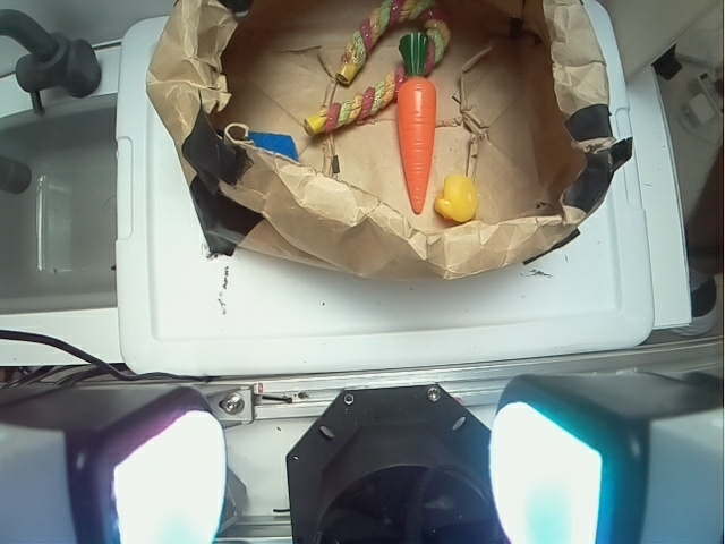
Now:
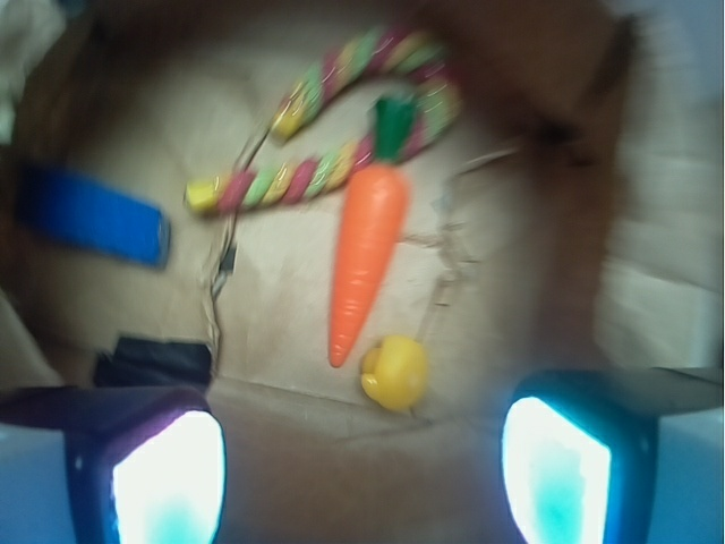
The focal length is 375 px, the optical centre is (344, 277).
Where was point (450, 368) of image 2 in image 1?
[489, 196]
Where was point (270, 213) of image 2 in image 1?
[352, 129]
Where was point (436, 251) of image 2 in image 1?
[461, 126]
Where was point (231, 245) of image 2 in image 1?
[335, 155]
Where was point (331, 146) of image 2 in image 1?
[380, 77]
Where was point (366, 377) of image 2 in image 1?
[442, 201]
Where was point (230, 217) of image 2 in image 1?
[330, 136]
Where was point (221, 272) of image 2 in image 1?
[333, 174]
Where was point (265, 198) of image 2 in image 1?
[350, 116]
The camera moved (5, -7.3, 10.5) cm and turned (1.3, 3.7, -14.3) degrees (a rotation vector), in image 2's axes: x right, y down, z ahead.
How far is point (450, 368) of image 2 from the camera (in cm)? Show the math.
Same point in image 1: (489, 196)
Lens distortion: small
Without the rotation = (489, 196) rotated by (-1.3, -3.7, 14.3) degrees = (475, 241)
Disparity in y = 241 - 368 = -127 px
Pixels from centre = 241 - 277 = -36 px
Depth = (focal length * move down - pixels from centre * move ahead) / disparity = (375 * (-7.3) - (-36) * 10.5) / (-127) = (-2737.5 - (-378)) / (-127) = -2359.5 / (-127) = 18.6 cm
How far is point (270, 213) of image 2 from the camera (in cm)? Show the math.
Same point in image 1: (352, 129)
Lens distortion: small
Without the rotation = (352, 129) rotated by (-1.3, -3.7, 14.3) degrees = (363, 142)
Disparity in x = 363 - 270 = 93 px
Pixels from centre = 363 - 344 = 19 px
Depth = (focal length * move right - pixels from centre * move ahead) / disparity = (375 * 5 - 19 * 10.5) / 93 = (1875 - 199.5) / 93 = 1675.5 / 93 = 18.0 cm
